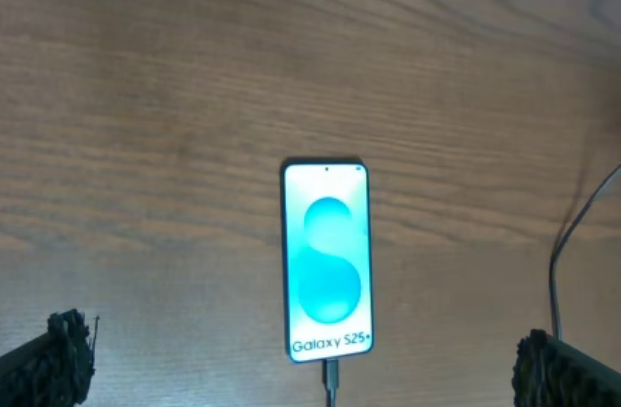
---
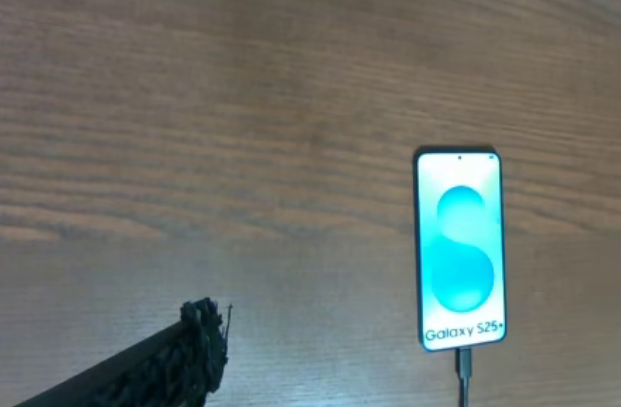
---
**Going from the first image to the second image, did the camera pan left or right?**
Left

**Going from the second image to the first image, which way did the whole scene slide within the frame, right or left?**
Left

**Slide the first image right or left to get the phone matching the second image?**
Right

